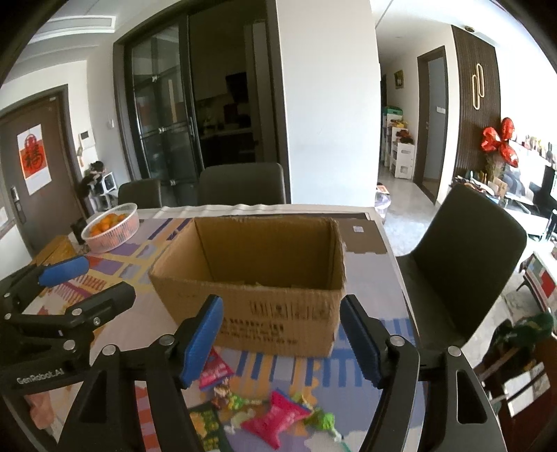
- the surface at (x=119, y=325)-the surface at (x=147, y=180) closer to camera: The surface at (x=119, y=325)
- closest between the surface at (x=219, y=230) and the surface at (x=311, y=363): The surface at (x=311, y=363)
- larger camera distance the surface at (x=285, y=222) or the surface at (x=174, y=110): The surface at (x=174, y=110)
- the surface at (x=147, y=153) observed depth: 1627 millimetres
